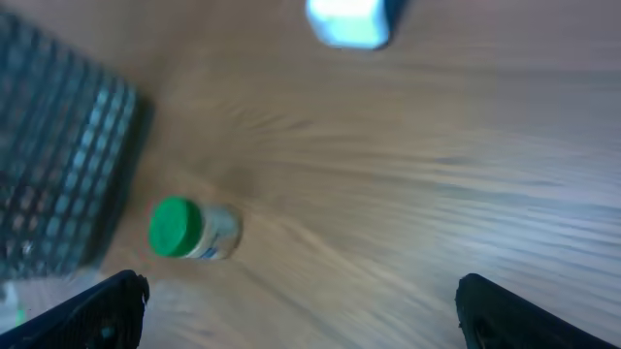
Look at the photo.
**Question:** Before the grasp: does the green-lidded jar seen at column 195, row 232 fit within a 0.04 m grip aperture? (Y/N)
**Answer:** N

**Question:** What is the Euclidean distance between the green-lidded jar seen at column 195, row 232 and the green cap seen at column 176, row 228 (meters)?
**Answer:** 0.021 m

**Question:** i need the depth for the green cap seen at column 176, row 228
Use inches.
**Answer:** 13.2 in

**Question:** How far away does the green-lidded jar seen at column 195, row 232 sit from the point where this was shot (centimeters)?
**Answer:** 33.8 cm

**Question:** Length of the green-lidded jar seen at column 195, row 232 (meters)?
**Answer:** 0.102 m

